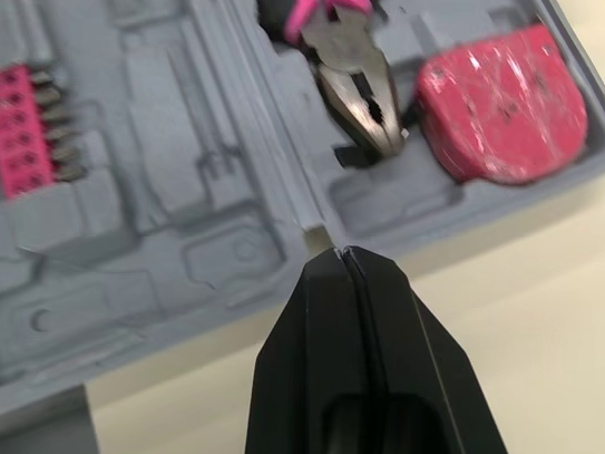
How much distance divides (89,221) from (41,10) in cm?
8.9

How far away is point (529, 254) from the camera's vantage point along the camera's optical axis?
17.0 centimetres

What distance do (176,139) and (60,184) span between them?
0.130 ft

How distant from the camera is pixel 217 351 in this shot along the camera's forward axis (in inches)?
5.99

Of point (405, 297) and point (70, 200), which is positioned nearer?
point (405, 297)

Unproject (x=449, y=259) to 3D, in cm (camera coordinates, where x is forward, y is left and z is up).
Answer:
(16.6, -5.6, -1.2)

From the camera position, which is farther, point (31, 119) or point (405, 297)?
point (31, 119)

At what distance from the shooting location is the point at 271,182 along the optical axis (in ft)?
0.485

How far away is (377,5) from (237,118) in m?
0.075

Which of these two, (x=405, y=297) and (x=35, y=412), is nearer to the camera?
(x=405, y=297)

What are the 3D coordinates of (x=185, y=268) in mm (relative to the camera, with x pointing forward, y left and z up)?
(148, 40, -14)

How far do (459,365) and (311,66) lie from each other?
130 mm

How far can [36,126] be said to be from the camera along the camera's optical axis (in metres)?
0.149

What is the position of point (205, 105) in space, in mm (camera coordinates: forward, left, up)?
(154, 34, 43)

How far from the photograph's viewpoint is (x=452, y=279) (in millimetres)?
165

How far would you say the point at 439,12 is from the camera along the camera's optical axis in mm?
171

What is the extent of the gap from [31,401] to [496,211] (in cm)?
16.1

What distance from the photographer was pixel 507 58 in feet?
0.509

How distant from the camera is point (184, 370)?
15.1 cm

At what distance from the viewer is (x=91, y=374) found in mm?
135

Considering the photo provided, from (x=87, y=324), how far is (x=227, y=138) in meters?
0.077
